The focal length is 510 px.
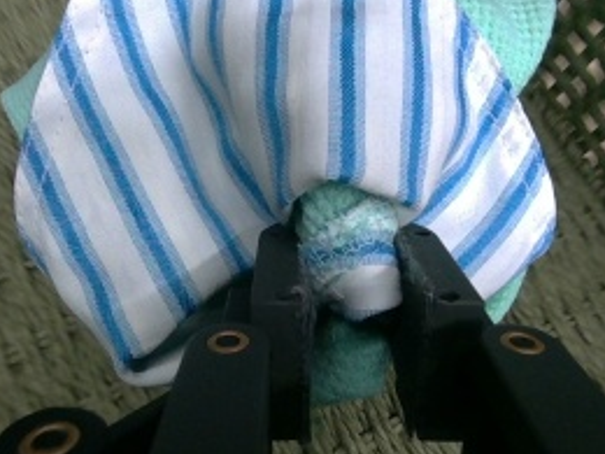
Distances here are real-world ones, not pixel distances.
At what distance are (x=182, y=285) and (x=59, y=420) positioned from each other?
5.0cm

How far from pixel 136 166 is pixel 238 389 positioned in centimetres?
6.1

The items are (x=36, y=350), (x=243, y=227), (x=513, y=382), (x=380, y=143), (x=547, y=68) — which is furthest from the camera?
(x=547, y=68)

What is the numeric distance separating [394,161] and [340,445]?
0.12 m

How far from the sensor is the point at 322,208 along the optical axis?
0.09 metres

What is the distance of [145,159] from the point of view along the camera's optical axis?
0.347 ft

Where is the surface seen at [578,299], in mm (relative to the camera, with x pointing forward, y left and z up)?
(188, -103, -27)

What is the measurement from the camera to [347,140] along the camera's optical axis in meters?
0.09

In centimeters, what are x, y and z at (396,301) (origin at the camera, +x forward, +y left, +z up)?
(8.9, -1.7, -1.3)

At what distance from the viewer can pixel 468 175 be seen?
10.1 centimetres

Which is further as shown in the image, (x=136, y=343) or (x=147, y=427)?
(x=136, y=343)

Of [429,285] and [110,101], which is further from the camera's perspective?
[110,101]

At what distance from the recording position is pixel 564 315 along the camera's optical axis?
186 mm

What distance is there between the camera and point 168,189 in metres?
0.11

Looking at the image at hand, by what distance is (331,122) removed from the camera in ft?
0.28

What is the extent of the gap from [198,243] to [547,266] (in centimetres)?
14.1

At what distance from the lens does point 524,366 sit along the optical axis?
6.6 cm
